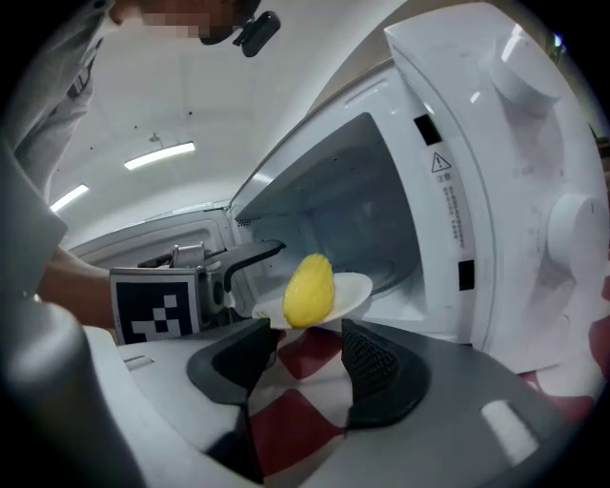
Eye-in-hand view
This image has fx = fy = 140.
Q1. What's the camera-distance offset of point (189, 139) beyond point (289, 175)?
A1. 176.0 cm

Q2. Which is the far one, point (390, 302) or point (301, 234)?
A2. Point (301, 234)

Q3. Point (251, 238) is how far from the camera?
A3. 29.6 cm

